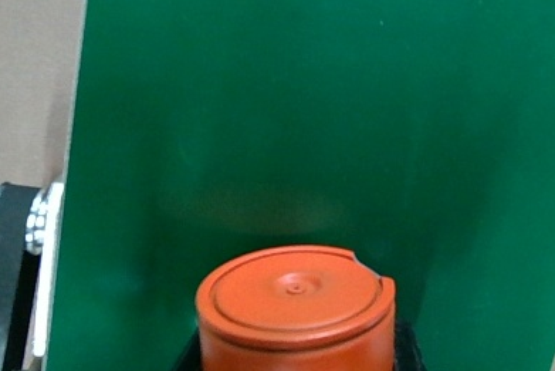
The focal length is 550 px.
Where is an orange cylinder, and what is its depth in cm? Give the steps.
Pixel: (294, 319)
Opposite edges: (202, 361), (392, 361)
Apparent size = 392 − 202 = 190 px
Actual size ≈ 4.0 cm
Distance = focal length × actual size / apparent size = 550 × 4.0 / 190 = 11.6 cm
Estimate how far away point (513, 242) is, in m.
0.159
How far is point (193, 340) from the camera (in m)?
0.144
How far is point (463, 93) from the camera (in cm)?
14.6
